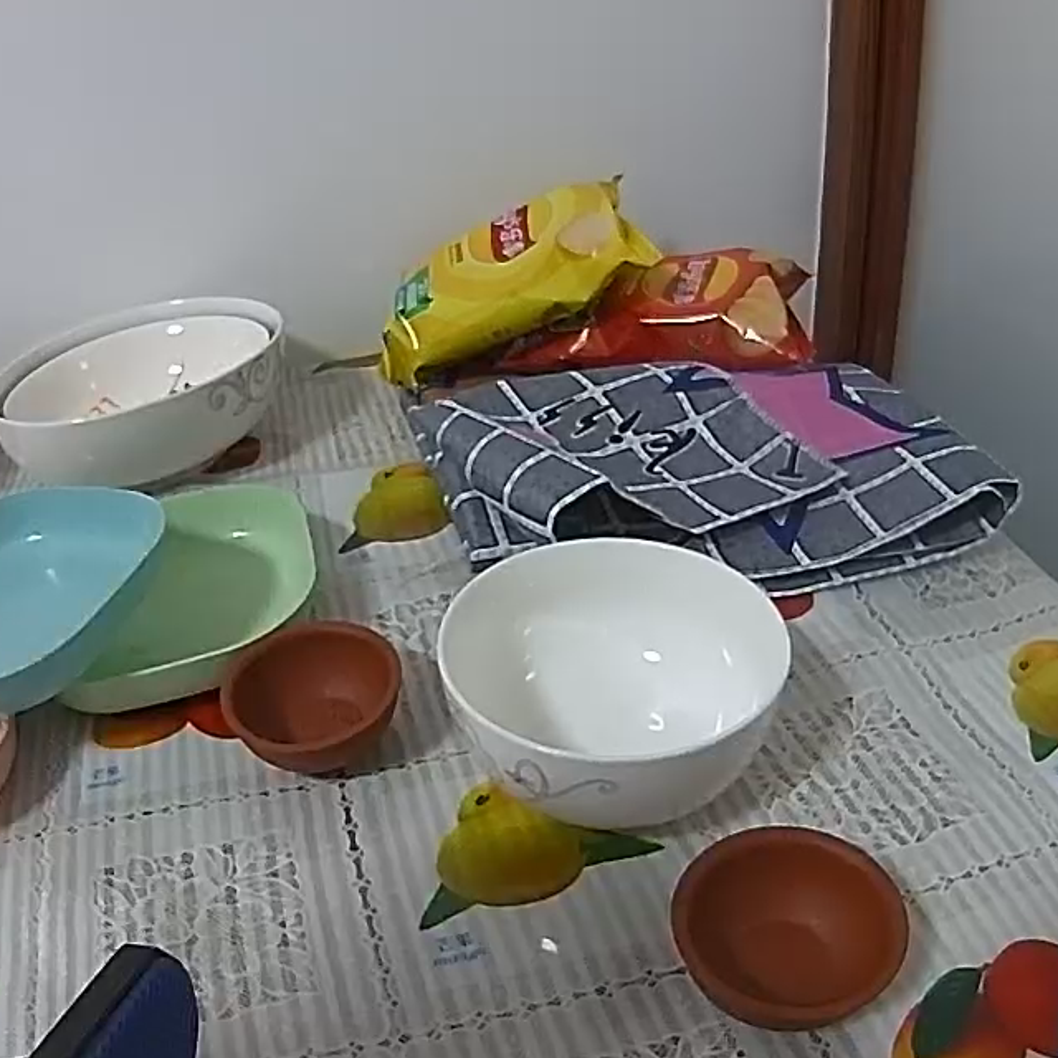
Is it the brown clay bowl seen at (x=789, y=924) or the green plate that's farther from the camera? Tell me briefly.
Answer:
The green plate is the farther one.
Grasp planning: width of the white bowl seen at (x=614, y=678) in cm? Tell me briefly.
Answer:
The white bowl seen at (x=614, y=678): about 11.7 centimeters.
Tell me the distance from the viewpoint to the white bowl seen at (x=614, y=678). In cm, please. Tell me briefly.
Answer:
Estimated at 40.1 centimeters.
